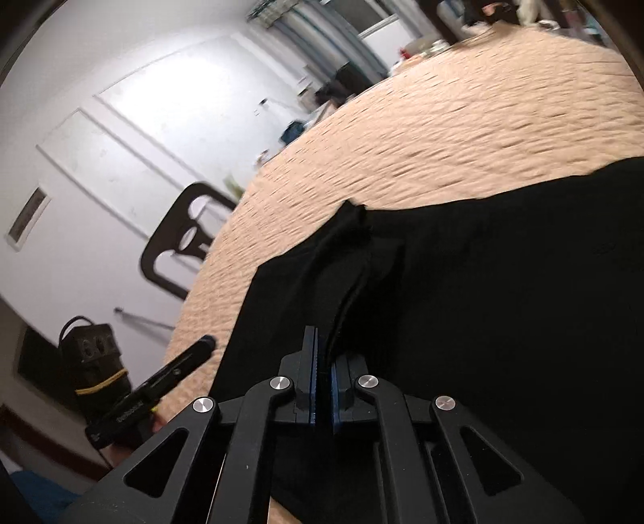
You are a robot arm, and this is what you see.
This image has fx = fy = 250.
Pick the farther one: pixel (133, 129) or pixel (364, 274). Answer in a sentence.
Of pixel (133, 129) and pixel (364, 274), the one sitting further away is pixel (133, 129).

Depth comparison between pixel (427, 115) and pixel (116, 313): which is farther? Answer in a sentence.
Between pixel (427, 115) and pixel (116, 313), the more distant from the lens is pixel (116, 313).

Find the distance between pixel (184, 140) and pixel (364, 274). Measure in cm. No need to be exact. Answer in a sentence.
The Euclidean distance from pixel (184, 140) to pixel (364, 274) measures 208 cm.

Tell me which of pixel (460, 398) and pixel (367, 81) is more distant from the lens. Answer in a sentence.
Of the pair pixel (460, 398) and pixel (367, 81), the one farther out is pixel (367, 81).

